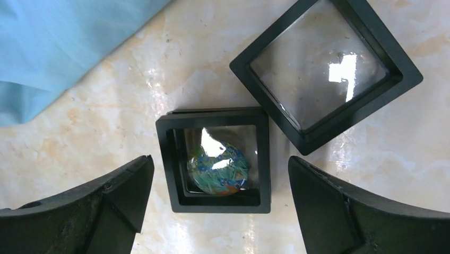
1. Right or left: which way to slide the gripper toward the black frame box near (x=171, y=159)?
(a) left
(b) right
a
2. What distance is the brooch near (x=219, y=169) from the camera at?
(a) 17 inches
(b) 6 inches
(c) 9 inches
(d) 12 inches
b
